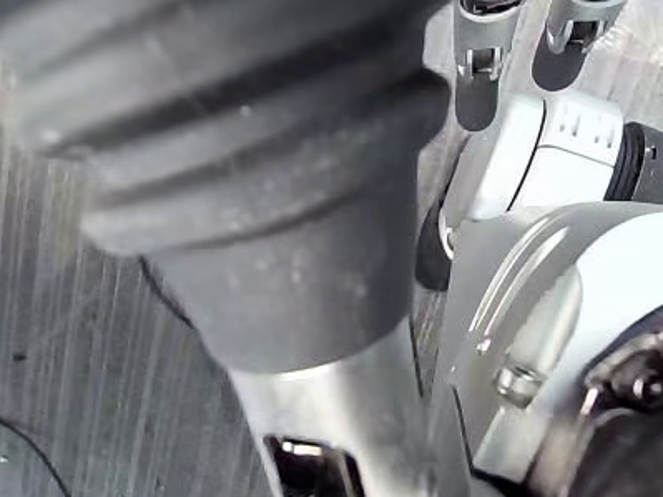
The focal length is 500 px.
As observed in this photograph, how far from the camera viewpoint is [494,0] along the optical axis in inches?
6.19

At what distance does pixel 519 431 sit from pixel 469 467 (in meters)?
0.012

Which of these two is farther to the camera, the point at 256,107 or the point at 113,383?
the point at 113,383

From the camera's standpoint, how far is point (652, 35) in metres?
0.538

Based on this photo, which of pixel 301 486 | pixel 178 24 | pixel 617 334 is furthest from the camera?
pixel 617 334

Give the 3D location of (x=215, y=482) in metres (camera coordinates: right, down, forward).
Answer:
(-0.178, 0.358, 0.768)

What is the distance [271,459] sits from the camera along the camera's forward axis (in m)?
0.073

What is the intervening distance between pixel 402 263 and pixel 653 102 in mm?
619

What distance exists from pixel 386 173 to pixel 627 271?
85mm

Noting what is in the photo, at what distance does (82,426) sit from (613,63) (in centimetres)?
88.2

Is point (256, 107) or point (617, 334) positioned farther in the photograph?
point (617, 334)

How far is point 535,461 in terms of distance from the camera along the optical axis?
96mm

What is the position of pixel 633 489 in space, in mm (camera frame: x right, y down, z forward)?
(48, 38, 80)

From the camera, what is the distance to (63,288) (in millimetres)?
734

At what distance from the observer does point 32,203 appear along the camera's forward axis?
2.332 feet

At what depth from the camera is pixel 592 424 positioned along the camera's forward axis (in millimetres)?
91

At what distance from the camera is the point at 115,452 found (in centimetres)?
78.6

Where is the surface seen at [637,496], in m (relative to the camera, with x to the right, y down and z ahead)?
(0.048, 0.039, 0.079)

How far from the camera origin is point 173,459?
0.770 m

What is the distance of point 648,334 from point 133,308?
2.362ft

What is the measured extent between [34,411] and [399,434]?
90.0 cm

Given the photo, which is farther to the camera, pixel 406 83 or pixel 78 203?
pixel 78 203

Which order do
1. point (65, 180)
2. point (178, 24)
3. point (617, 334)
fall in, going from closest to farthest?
point (178, 24)
point (617, 334)
point (65, 180)
